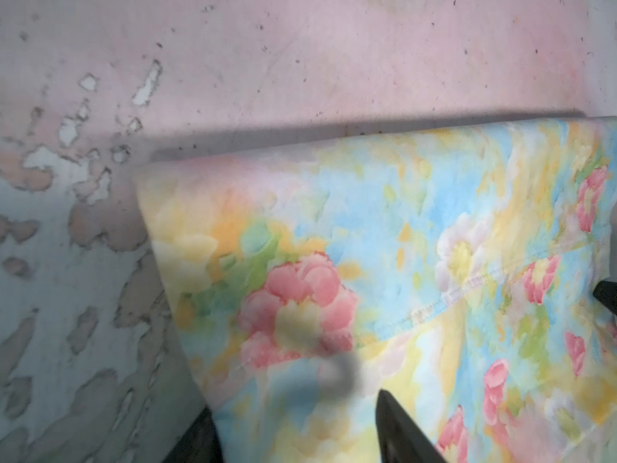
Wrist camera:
The camera's distance to the point at (226, 406) comes out to 7.1 cm.
The range from the camera to the point at (20, 120) is 6.9 cm.
By my estimate, the point at (487, 428) is 14.7 cm from the camera.
